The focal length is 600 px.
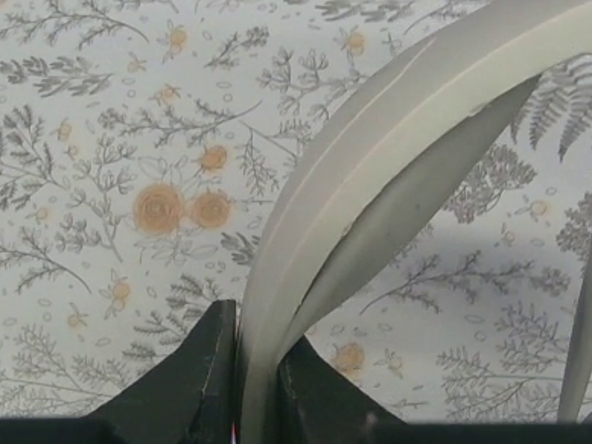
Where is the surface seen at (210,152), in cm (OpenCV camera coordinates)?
(-6.4, -5.1, 44.2)

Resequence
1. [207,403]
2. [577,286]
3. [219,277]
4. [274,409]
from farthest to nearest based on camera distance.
[219,277], [577,286], [274,409], [207,403]

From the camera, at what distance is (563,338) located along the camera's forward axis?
37.3 centimetres

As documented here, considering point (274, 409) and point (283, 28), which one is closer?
point (274, 409)

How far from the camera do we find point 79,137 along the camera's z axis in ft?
1.52

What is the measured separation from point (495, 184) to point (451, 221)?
0.123 ft

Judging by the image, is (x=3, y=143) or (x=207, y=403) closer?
(x=207, y=403)

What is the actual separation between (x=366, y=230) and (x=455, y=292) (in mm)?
299

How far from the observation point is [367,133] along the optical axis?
0.343 feet

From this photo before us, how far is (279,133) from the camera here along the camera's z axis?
43.7 cm

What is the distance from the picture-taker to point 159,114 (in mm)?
457

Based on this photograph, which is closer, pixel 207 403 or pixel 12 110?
pixel 207 403

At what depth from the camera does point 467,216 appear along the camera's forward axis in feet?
1.31

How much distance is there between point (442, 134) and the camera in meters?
0.10

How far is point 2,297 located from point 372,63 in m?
0.33

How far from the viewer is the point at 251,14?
464mm

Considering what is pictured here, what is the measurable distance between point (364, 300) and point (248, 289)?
0.949 ft

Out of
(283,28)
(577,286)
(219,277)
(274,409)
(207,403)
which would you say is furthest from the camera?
(283,28)

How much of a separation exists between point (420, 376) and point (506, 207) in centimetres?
12.3

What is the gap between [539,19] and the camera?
98mm

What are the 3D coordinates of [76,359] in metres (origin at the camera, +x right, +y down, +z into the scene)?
(-0.160, 0.101, 0.422)

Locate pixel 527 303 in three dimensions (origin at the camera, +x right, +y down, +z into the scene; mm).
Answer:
(145, 51, 382)

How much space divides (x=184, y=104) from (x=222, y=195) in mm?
81
